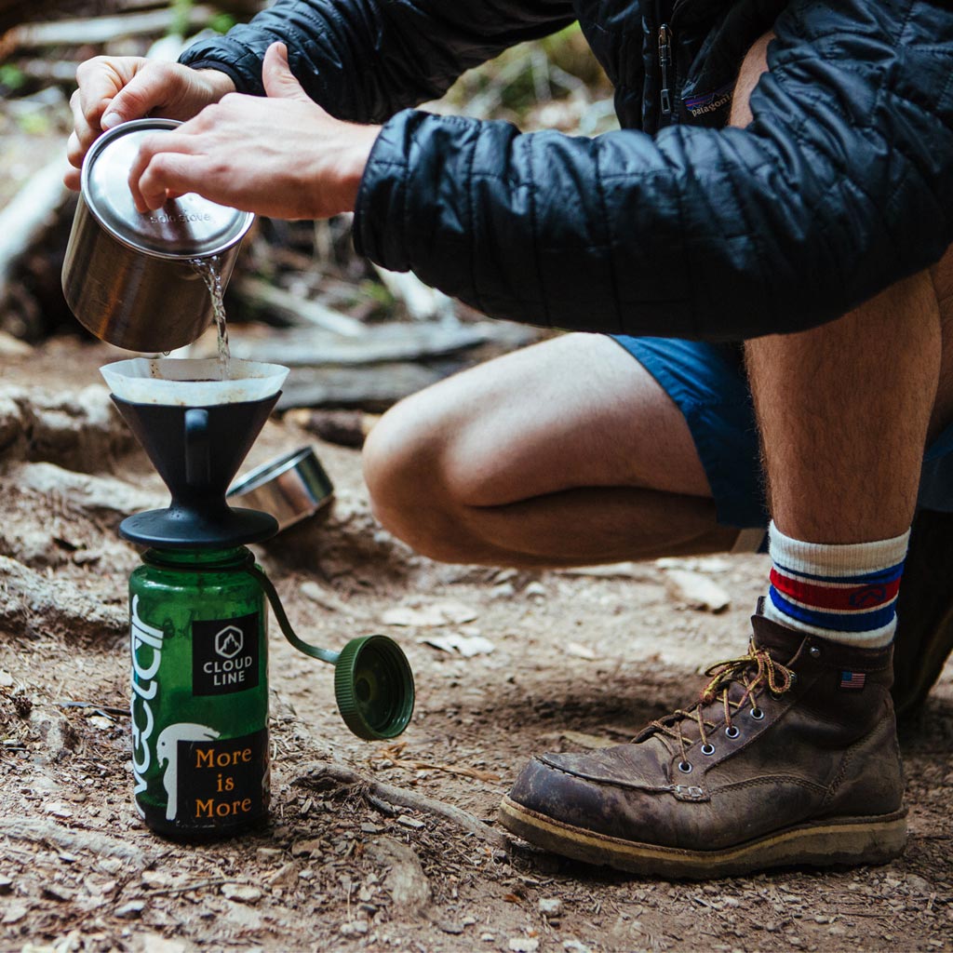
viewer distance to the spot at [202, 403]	104.2 cm.
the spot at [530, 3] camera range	136.0 cm.
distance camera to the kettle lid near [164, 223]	115.3 cm.
